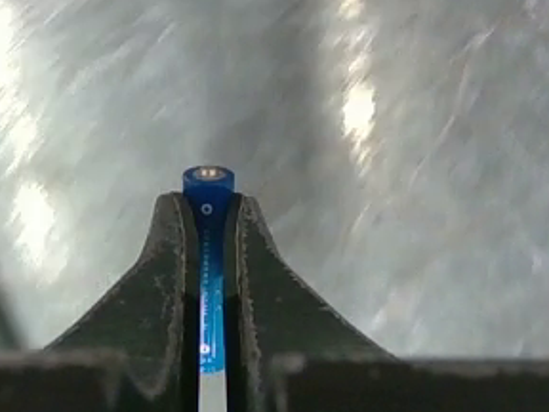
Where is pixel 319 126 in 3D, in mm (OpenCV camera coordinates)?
(10, -18, 167)

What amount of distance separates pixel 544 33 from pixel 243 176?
72 mm

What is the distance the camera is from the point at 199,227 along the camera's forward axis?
12.9 cm

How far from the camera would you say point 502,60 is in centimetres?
16.2

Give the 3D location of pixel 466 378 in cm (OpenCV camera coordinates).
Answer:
(0.9, 0.8, 3.6)

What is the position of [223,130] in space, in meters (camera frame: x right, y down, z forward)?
(-0.011, -0.017, 0.166)

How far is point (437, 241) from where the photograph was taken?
0.180 m

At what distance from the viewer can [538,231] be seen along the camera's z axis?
0.592 feet

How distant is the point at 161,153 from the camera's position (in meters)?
0.168

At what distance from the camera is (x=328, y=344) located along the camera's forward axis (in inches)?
3.24

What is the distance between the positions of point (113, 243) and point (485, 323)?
0.093m

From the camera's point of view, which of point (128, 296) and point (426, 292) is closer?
point (128, 296)

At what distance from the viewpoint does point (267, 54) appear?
15.9 centimetres

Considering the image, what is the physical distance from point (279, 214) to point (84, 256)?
4.8cm

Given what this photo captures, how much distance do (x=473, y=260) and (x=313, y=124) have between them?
5.2 cm

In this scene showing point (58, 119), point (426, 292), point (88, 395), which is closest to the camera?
point (88, 395)

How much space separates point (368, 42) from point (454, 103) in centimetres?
2.4

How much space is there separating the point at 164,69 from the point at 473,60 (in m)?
0.067

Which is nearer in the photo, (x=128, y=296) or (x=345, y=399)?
(x=345, y=399)

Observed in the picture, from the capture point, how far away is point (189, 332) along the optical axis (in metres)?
0.089

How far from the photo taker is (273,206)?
0.573 ft

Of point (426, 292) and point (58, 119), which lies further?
point (426, 292)

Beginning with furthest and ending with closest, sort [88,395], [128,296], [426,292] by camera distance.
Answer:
[426,292], [128,296], [88,395]
